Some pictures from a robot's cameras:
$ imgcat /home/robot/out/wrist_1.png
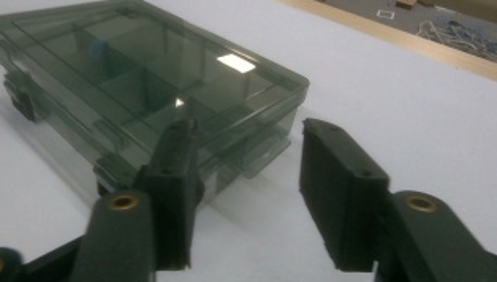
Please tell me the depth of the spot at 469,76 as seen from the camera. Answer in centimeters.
35.8 centimetres.

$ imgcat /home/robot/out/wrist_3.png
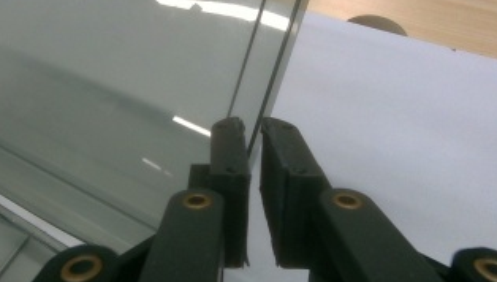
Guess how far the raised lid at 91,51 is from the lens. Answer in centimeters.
23.0 centimetres.

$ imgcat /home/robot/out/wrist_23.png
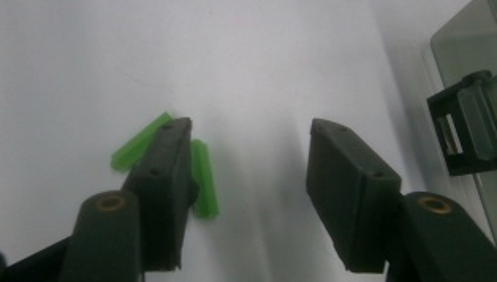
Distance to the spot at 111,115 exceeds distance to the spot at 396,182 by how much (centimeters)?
4.7 centimetres.

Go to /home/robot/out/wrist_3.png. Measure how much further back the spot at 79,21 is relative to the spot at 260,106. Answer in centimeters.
3.9 centimetres.

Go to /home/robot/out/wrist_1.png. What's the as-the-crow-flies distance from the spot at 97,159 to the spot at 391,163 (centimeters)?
20.1 centimetres.

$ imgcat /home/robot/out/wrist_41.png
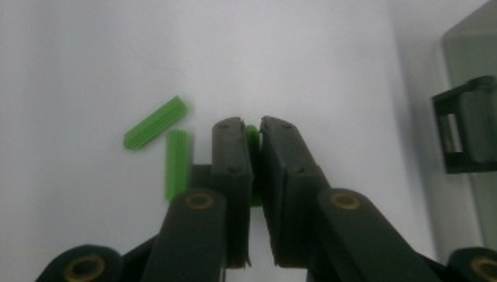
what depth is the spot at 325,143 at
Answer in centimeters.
12.4 centimetres.

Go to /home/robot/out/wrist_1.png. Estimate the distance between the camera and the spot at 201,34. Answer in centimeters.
27.9 centimetres.

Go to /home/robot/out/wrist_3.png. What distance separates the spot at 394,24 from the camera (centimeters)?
27.1 centimetres.

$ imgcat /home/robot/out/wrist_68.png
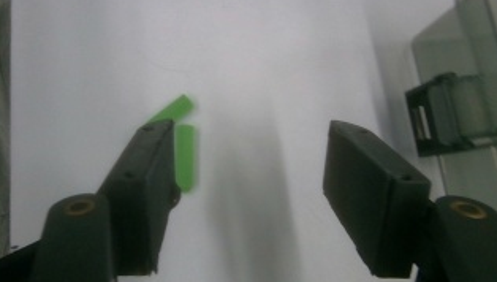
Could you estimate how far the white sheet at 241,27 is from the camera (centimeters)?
14.3 centimetres.

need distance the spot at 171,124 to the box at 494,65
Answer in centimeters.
9.8 centimetres.

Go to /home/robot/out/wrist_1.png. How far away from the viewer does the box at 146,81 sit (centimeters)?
24.1 centimetres.

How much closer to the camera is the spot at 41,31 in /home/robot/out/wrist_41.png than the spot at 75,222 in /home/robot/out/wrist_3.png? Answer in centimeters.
4.7 centimetres.

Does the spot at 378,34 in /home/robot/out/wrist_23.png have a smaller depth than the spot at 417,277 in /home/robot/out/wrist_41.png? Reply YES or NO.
NO.

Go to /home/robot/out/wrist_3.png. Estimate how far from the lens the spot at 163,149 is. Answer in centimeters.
19.2 centimetres.

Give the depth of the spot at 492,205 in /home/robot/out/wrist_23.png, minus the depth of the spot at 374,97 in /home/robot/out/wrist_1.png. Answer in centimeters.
-20.5 centimetres.

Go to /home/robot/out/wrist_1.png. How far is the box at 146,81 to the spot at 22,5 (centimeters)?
26.0 centimetres.

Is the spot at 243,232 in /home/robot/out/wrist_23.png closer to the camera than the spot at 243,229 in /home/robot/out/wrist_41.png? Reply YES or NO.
NO.

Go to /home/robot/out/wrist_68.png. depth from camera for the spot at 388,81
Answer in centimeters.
14.7 centimetres.

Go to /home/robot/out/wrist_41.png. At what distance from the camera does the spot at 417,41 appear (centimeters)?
13.1 centimetres.

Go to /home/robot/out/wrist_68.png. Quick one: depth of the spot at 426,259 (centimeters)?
7.1 centimetres.

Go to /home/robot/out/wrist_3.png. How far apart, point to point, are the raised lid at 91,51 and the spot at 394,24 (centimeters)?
22.9 centimetres.

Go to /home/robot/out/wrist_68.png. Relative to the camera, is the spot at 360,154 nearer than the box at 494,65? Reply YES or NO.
YES.

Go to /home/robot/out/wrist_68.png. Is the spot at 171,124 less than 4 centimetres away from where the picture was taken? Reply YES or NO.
NO.

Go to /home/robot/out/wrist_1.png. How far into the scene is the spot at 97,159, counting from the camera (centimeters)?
19.9 centimetres.

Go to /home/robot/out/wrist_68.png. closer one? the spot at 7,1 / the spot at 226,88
The spot at 226,88.

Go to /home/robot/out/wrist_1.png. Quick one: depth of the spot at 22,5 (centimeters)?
37.3 centimetres.

